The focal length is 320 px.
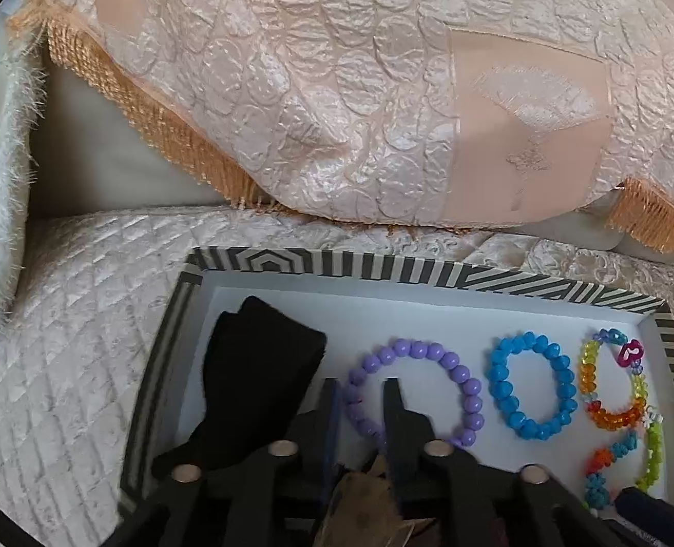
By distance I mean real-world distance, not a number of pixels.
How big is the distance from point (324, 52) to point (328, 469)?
0.673 ft

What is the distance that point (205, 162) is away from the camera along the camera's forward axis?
220 mm

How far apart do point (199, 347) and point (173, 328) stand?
24mm

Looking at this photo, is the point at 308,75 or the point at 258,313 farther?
the point at 308,75

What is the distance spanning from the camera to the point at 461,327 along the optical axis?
0.547 ft

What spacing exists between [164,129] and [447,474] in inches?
10.63

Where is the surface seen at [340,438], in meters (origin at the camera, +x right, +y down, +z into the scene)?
(0.001, 0.076, 0.132)

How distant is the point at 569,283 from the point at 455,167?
0.10m

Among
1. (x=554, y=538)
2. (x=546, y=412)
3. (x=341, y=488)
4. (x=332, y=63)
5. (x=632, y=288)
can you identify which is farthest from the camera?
(x=632, y=288)

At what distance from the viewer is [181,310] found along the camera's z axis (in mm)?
148

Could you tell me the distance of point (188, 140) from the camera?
0.20 m

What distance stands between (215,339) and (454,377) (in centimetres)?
11.9

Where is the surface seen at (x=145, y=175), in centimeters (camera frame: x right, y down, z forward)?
(-18.6, -9.9, 25.5)

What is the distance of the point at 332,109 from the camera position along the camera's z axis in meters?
0.17

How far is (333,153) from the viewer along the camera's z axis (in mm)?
182

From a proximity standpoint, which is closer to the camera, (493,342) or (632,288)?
(493,342)

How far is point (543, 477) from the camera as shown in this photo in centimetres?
5.2

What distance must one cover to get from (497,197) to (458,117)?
5.7cm

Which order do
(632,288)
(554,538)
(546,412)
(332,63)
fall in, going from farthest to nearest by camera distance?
(632,288), (332,63), (546,412), (554,538)

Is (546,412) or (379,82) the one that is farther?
(379,82)

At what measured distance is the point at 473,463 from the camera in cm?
6.3

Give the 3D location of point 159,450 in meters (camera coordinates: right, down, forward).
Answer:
(-0.086, 0.080, 0.114)

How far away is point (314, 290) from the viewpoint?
177 mm
